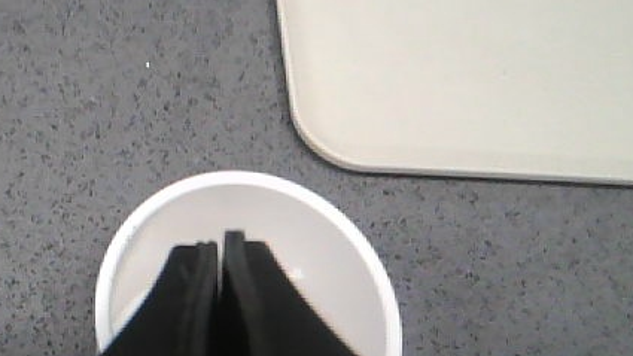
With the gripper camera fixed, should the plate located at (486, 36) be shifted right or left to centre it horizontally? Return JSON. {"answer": "left"}
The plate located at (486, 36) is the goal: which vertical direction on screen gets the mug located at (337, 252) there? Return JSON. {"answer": "up"}
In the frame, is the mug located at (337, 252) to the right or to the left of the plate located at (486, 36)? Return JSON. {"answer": "left"}
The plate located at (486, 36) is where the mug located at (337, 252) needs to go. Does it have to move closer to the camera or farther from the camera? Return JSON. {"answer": "farther"}
